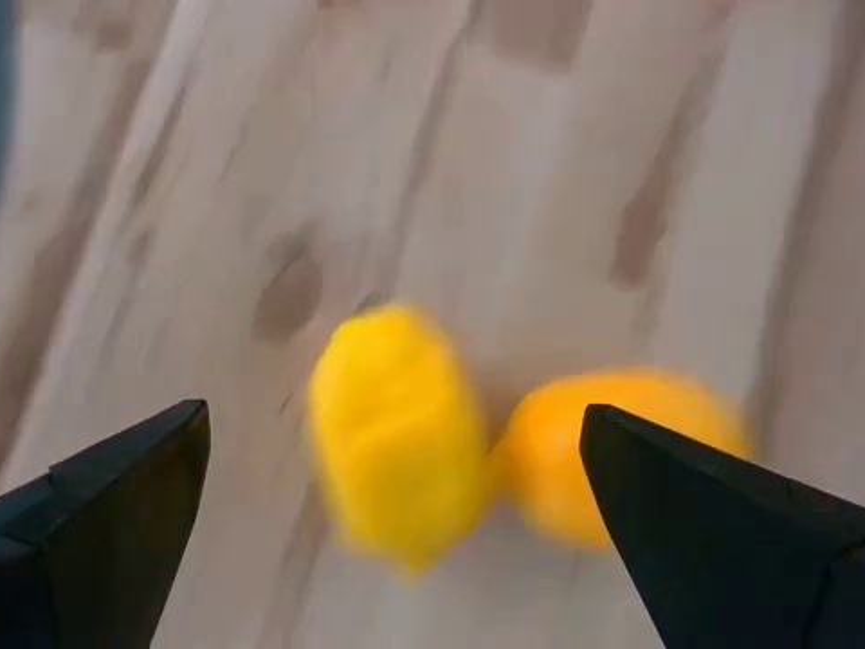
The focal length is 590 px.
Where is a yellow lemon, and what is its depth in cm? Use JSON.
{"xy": [397, 422], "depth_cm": 14.0}
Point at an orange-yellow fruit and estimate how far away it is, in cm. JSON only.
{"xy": [658, 395], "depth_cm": 14.9}
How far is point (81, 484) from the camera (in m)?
0.071
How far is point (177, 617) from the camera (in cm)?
17.3
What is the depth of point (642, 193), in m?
0.194
